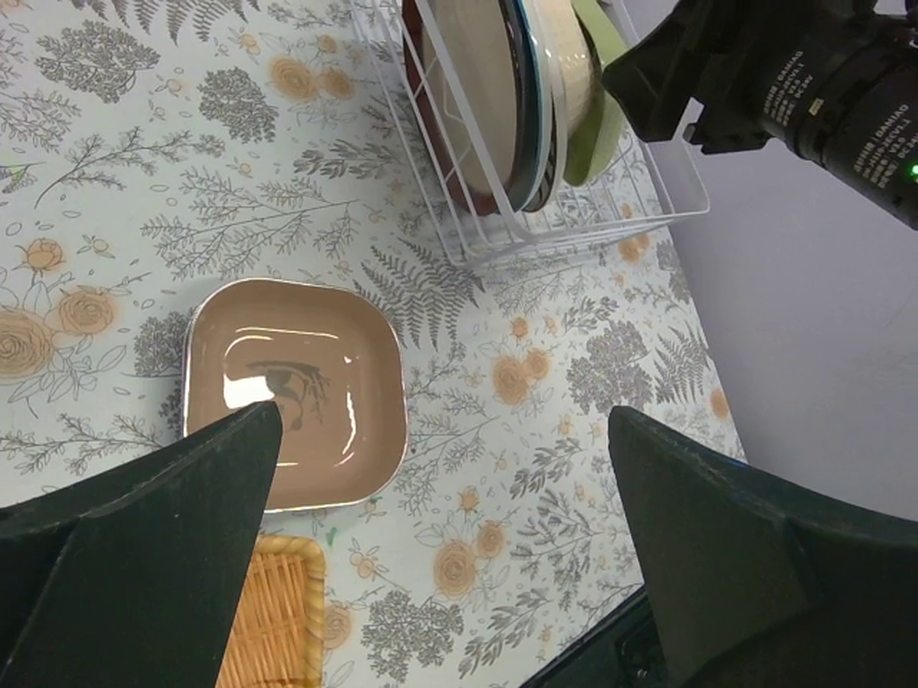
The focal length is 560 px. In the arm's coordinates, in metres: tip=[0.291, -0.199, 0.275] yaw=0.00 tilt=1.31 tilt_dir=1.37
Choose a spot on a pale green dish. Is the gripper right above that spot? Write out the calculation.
Pale green dish: pixel (591, 146)
Spot straight below the gripper: (190, 497)
Offset right in the picture: about 0.217 m
Offset up in the picture: about 0.270 m
Picture right, in the arm's axes = (cos(yaw), sin(yaw)) = (cos(0.00), sin(0.00)) = (1.000, 0.000)
Picture up, in the arm's axes = (-sin(yaw), cos(yaw)) = (0.000, 1.000)
Move = offset right * picture right + offset up * picture up = 0.217 * (1.000, 0.000) + 0.270 * (0.000, 1.000) = (0.217, 0.270) m
New position = tip + move = (0.291, -0.199) + (0.217, 0.270) = (0.508, 0.071) m
Length of the move = sqrt(0.217^2 + 0.270^2) = 0.346 m
Lined up (within 0.02 m)? 0.346 >= 0.02, so no
